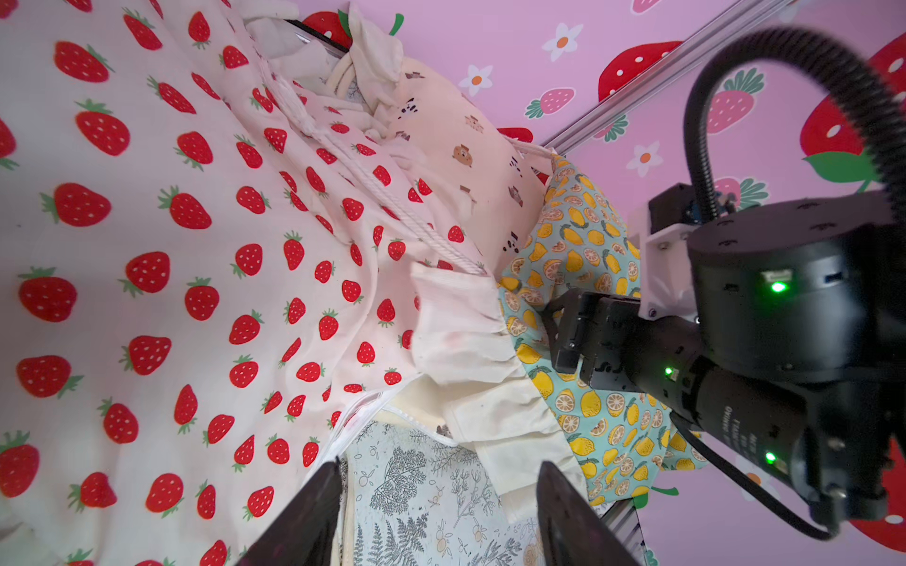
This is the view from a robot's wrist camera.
Lining my fingers up with the fabric at (580, 252) takes a sideways move of 13.4 cm right.
The depth at the fabric at (580, 252) is 31.1 cm.
